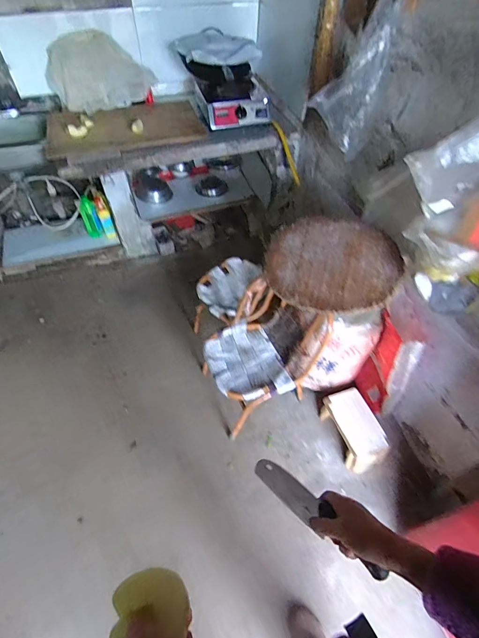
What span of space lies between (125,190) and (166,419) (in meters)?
1.109

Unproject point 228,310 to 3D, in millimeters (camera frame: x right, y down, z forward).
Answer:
(-45, -34, 1438)

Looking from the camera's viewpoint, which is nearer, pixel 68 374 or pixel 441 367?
pixel 441 367

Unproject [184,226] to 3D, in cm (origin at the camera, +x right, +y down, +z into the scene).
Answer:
(-31.8, -53.4, 202.9)

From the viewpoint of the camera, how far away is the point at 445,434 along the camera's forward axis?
1.167m

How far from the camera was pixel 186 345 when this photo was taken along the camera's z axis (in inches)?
65.22

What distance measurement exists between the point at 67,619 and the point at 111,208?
1.640m

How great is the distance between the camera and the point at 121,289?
1.846m

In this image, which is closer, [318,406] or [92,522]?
[92,522]

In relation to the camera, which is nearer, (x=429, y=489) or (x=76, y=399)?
(x=429, y=489)

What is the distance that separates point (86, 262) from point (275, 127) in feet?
3.952

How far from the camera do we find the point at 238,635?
3.410 ft

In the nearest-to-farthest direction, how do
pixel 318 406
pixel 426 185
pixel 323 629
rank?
pixel 426 185 < pixel 323 629 < pixel 318 406

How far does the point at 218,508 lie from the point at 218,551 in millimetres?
130

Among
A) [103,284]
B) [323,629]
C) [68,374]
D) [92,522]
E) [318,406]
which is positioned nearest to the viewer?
[323,629]

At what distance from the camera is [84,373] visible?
1587 millimetres

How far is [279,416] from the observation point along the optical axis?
1.420 metres

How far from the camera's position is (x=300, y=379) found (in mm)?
1404

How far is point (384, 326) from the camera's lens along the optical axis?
3.769 feet

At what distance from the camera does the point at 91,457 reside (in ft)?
4.460

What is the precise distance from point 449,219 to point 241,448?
3.463 feet

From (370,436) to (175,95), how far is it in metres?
1.890

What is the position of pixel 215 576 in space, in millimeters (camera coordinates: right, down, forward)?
(-78, 831, 1134)
